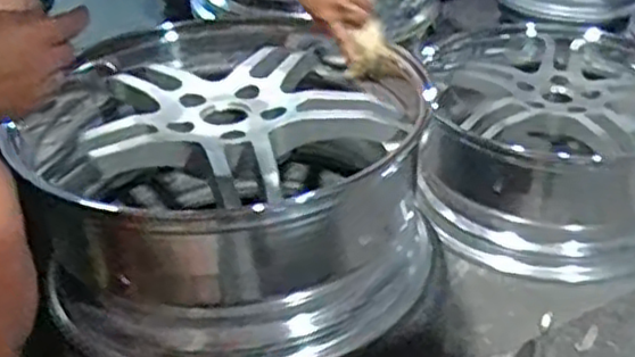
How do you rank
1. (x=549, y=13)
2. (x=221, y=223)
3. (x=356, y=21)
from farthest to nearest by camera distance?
(x=549, y=13) > (x=356, y=21) > (x=221, y=223)

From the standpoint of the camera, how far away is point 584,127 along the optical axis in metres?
1.221

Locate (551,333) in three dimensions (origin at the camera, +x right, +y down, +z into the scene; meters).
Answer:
(0.328, 0.218, 1.108)

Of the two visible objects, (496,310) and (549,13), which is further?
(549,13)

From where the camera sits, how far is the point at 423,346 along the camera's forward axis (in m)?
1.040

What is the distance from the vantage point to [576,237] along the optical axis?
4.156ft

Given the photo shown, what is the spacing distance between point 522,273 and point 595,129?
0.266m

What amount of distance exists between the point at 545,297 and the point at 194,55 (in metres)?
0.658

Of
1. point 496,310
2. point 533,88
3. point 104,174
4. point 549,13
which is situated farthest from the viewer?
point 549,13

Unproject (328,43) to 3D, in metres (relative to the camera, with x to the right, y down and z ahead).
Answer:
(0.015, -0.189, 1.126)

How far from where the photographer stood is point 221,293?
838mm

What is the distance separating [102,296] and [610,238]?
0.781 metres

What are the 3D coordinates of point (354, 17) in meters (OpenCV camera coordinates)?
(0.050, -0.215, 1.073)

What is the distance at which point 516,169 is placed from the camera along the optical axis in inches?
48.99

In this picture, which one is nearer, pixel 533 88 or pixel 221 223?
pixel 221 223

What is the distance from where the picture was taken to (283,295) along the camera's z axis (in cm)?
84.6

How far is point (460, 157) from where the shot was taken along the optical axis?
133.5 centimetres

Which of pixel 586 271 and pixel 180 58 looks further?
pixel 586 271

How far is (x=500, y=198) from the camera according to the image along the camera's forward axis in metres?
1.285

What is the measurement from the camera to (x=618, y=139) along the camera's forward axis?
1188mm

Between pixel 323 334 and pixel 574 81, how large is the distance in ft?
2.421

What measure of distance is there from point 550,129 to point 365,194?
529mm

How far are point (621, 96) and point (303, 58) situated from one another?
1.910ft
